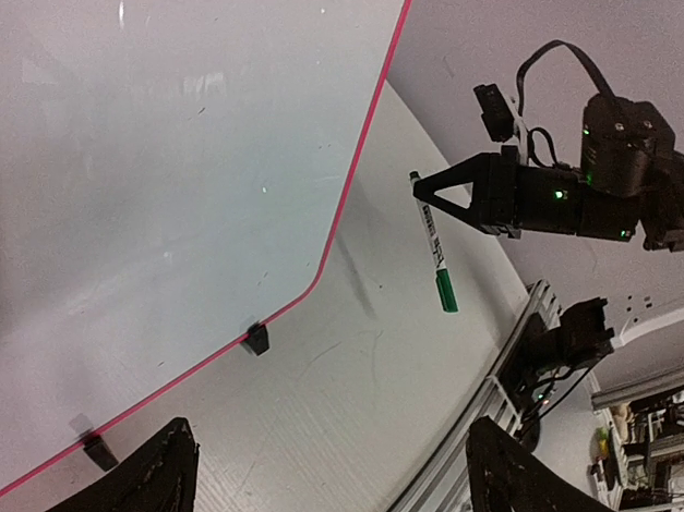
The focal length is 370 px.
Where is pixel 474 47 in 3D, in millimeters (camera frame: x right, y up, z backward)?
(246, 384, -582)

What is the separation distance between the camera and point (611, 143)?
189 mm

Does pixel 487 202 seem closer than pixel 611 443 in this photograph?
Yes

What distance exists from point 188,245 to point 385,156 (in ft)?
1.42

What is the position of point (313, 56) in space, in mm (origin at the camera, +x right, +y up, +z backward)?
(-13, 95, -159)

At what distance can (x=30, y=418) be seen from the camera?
13.5 cm

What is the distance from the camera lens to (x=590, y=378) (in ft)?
2.15

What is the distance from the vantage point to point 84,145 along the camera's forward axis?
0.10 metres

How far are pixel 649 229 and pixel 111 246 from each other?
35.0 cm

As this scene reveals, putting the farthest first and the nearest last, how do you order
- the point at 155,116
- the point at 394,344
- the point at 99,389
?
the point at 394,344
the point at 99,389
the point at 155,116

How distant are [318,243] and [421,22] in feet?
1.93

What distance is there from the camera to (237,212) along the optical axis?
18.9 cm

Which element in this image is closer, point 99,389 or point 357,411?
point 99,389

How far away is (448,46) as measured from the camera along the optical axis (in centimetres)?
61.1

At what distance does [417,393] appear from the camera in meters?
0.39

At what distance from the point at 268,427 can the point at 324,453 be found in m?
0.06

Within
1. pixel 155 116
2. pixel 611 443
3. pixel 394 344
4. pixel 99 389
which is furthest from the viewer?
pixel 611 443

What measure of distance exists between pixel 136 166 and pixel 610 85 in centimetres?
66.4

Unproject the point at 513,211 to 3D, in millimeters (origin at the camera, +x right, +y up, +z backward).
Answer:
(137, 35, -274)

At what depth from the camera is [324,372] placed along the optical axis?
1.107 ft

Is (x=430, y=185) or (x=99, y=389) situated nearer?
(x=99, y=389)

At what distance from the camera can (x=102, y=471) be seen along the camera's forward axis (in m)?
0.19

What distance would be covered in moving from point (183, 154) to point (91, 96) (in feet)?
0.16
